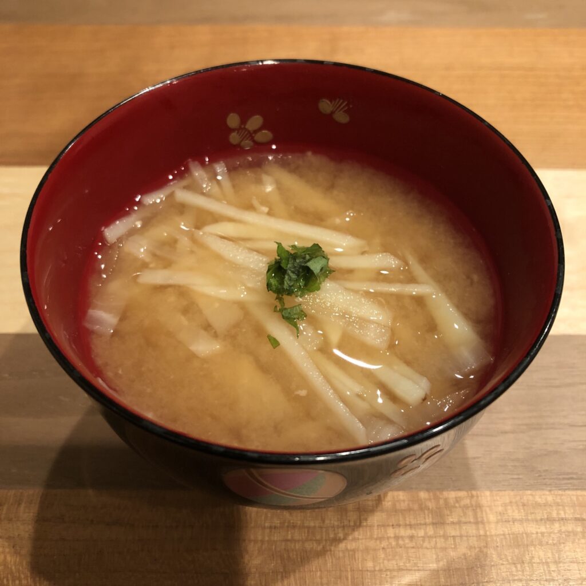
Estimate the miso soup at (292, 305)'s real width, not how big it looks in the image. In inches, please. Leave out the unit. 3.7
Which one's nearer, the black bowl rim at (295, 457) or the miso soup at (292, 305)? black bowl rim
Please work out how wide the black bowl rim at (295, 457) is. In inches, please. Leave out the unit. 3.7
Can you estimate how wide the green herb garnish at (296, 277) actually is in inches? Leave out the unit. 0.5
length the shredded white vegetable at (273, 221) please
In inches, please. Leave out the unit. 2.0
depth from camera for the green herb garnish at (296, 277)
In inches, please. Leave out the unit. 8.1
